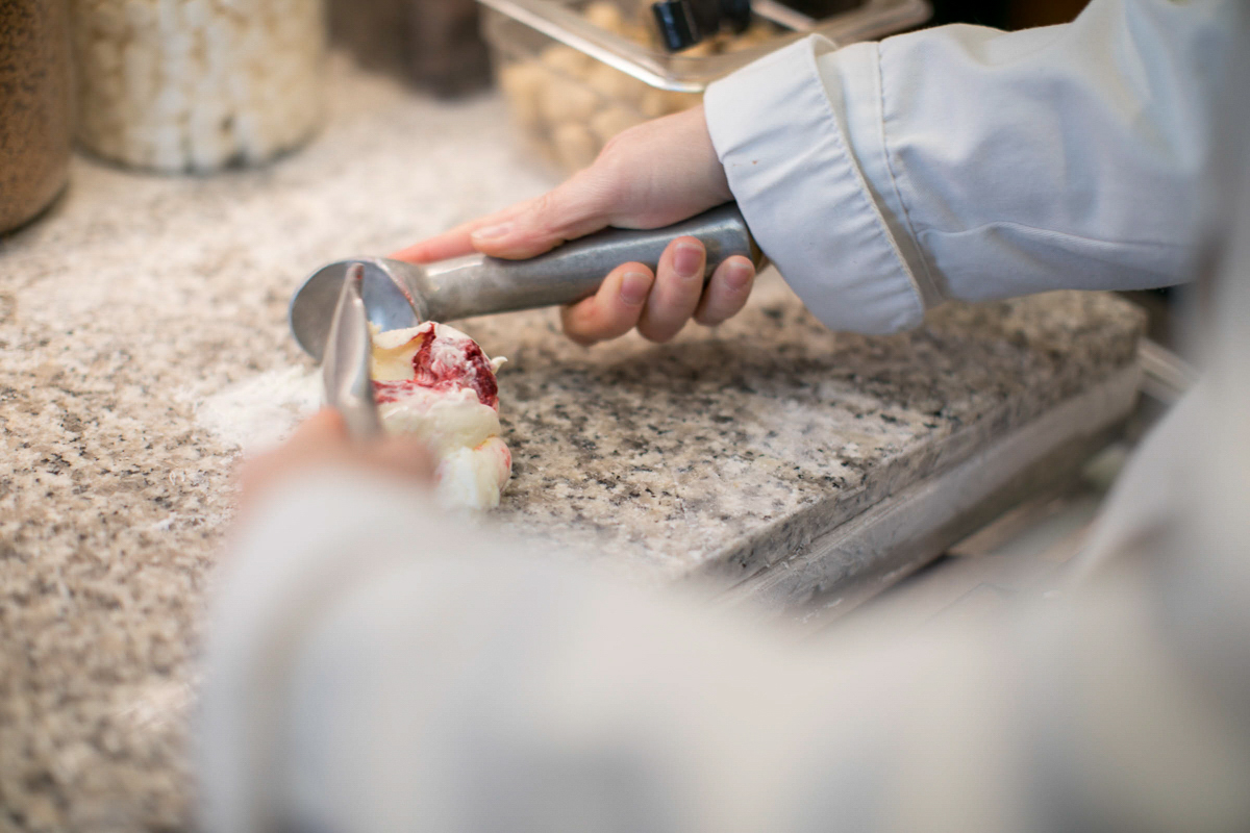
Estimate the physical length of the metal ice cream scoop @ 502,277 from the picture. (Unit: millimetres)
180

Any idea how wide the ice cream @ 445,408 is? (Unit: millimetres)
45

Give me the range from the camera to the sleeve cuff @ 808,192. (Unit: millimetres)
414

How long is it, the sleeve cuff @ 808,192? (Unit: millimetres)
109

